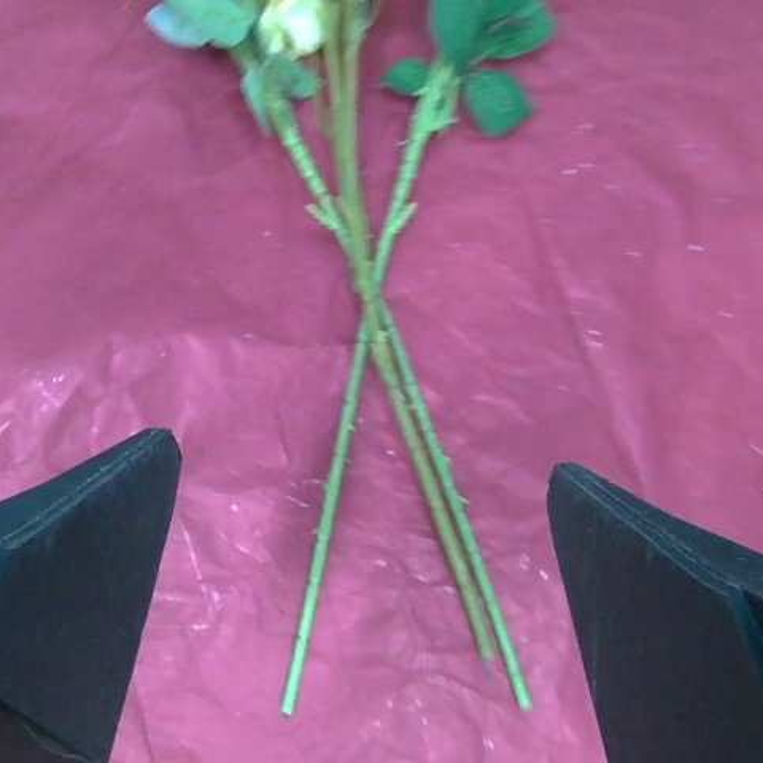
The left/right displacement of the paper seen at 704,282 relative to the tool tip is six inches to the right.
